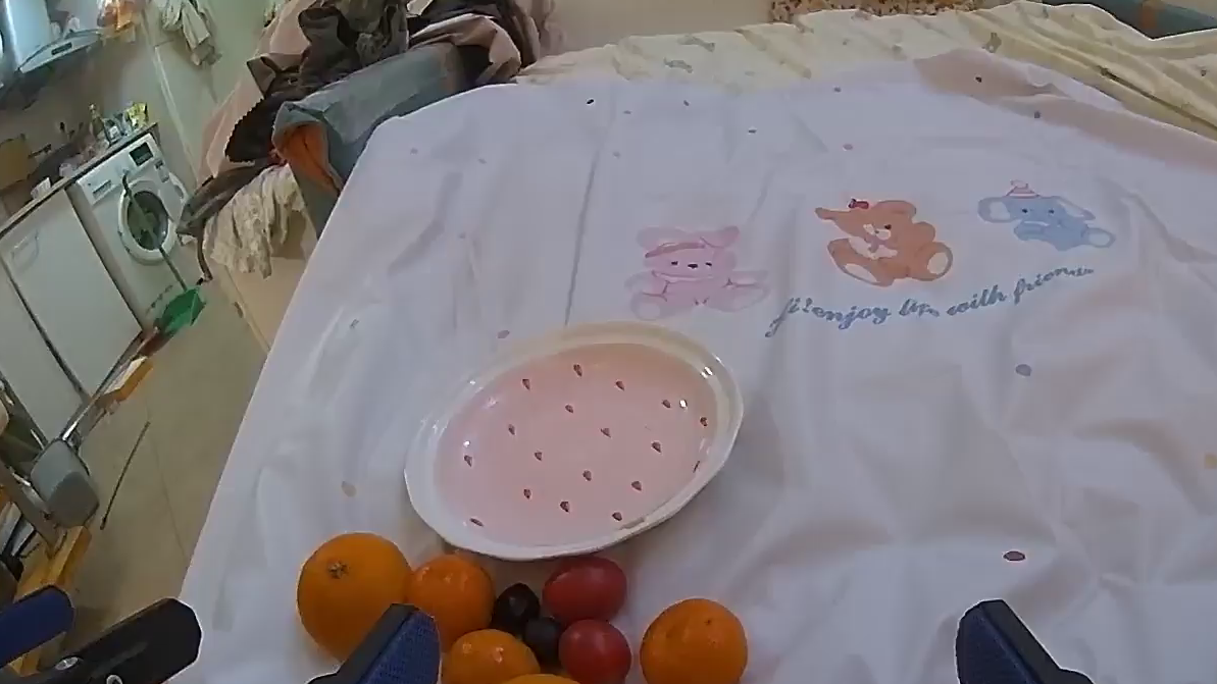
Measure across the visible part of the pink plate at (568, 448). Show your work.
Real span ≈ 19.5 cm
Edge pixels: (409, 493), (737, 391)
Apparent span = √((737 − 409)² + (493 − 391)²) = 343 px
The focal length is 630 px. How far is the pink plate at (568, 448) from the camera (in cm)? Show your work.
Distance from the camera = focal length × real span / apparent span = 630 × 19.5 / 343 = 35.8 cm
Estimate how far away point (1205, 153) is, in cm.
53.0
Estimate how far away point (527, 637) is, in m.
0.268
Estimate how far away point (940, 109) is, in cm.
72.0
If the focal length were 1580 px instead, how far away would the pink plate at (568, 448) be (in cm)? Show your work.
Distance from the camera = focal length × real span / apparent span = 1580 × 19.5 / 343 = 89.8 cm
